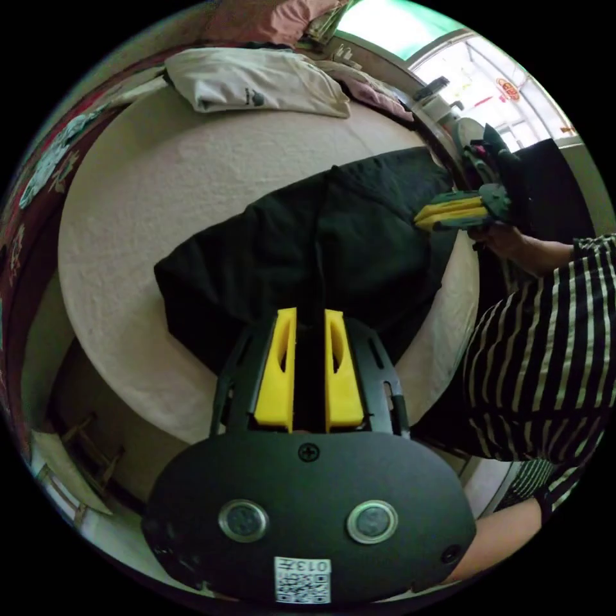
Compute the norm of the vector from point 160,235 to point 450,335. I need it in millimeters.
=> Around 532 mm.
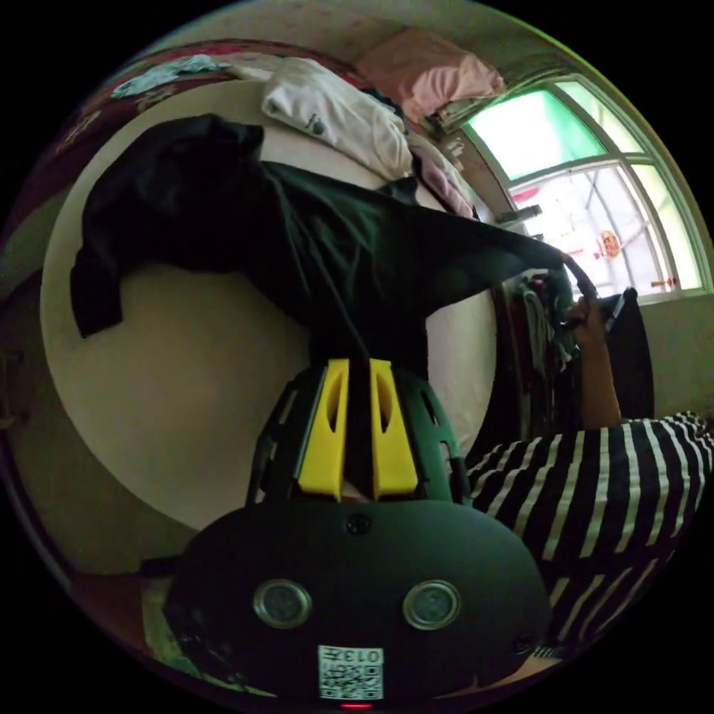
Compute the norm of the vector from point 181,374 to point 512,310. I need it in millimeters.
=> Around 943 mm.
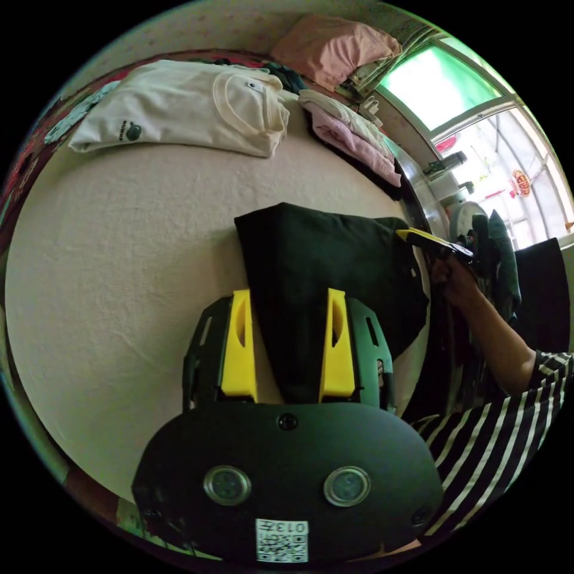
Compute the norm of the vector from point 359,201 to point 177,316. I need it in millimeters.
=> Around 391 mm.
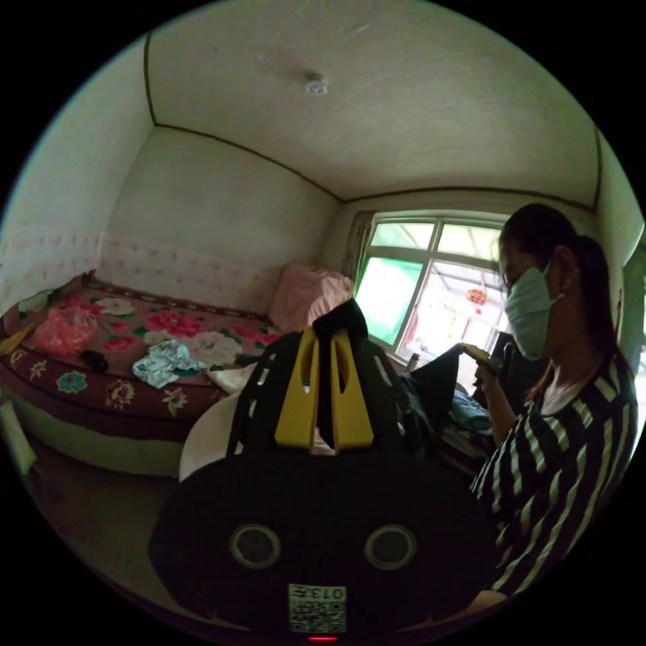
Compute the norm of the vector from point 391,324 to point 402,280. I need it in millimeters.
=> Around 562 mm.
